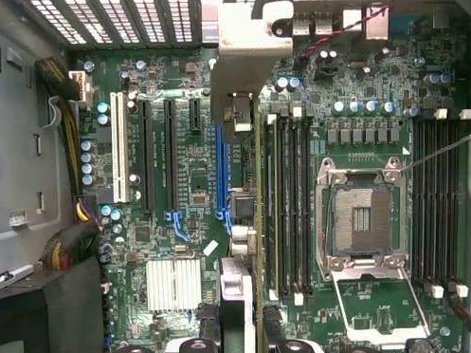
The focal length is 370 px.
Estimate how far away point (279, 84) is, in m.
0.298
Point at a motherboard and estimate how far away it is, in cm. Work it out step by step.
Position in the image: (349, 114)
Edges: (85, 196), (462, 196)
Span in the image = 462 - 85 = 377 px
Physical span ≈ 31.2 cm
Depth = focal length * physical span / span in the image = 370 * 31.2 / 377 = 30.6 cm
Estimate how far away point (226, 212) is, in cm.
29.5
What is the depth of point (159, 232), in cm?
30.7
